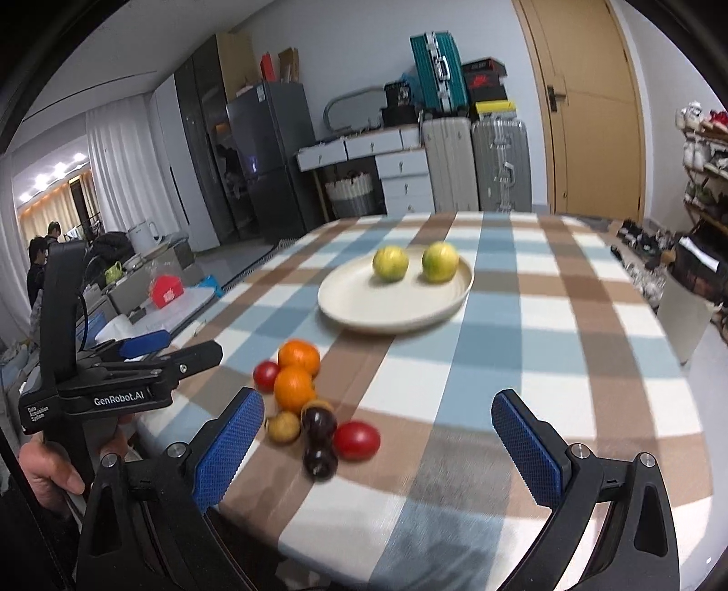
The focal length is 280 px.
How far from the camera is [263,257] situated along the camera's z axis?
7.139 feet

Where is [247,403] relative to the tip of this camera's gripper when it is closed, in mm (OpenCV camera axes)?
(-51, -3, -34)

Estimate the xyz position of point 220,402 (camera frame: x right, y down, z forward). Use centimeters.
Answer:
(-16.8, 9.3, 25.5)

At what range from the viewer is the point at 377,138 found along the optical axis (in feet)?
5.194

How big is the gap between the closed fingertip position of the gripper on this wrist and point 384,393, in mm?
110

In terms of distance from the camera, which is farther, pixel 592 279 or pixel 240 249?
pixel 240 249

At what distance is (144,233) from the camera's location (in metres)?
1.121

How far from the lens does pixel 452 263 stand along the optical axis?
0.342 m

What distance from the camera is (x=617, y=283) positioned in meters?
0.289

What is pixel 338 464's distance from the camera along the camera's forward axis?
18.4 centimetres

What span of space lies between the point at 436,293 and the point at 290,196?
2066 mm

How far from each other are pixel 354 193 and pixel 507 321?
6.029 feet

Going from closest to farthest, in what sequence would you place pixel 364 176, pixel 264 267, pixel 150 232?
1. pixel 264 267
2. pixel 150 232
3. pixel 364 176

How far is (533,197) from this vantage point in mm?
1845

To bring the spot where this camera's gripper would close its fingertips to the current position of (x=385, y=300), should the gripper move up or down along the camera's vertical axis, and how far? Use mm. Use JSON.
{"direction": "up", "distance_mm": 55}

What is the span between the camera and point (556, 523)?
0.131ft

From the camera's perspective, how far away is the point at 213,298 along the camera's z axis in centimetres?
77.6

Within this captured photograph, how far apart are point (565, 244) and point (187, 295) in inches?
43.41

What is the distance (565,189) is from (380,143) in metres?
1.483

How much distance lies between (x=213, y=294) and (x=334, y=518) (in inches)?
32.34

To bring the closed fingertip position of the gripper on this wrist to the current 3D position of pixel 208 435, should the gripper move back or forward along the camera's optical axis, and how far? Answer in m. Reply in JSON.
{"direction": "back", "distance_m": 0.057}

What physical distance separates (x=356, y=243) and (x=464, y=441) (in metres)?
0.469

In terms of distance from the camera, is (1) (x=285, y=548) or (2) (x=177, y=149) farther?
(2) (x=177, y=149)

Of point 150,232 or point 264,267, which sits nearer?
point 264,267

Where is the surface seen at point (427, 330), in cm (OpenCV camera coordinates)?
(5.3, 1.6, 29.5)

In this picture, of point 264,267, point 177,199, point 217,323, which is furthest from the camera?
point 177,199

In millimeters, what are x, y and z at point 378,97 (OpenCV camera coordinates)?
(11, -1714, 1706)
